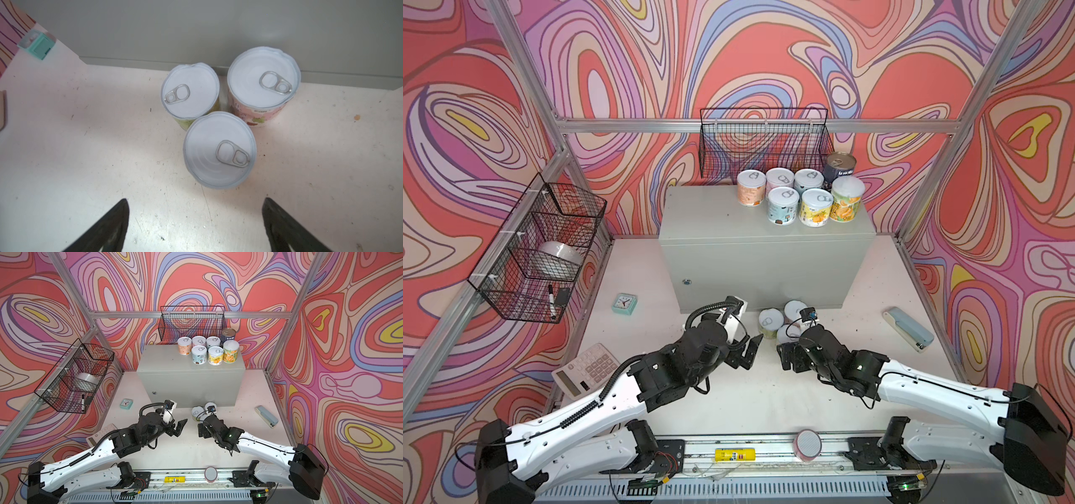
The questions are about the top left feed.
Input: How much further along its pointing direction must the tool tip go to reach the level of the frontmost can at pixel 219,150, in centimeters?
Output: 5.8 centimeters.
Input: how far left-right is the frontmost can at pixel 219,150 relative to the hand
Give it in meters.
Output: Right 0.028 meters.
